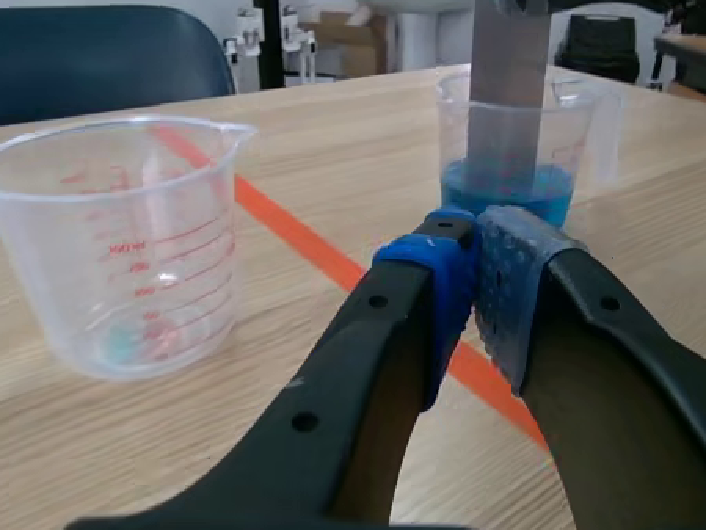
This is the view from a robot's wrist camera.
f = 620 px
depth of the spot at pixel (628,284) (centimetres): 31.3
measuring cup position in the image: (113,243)
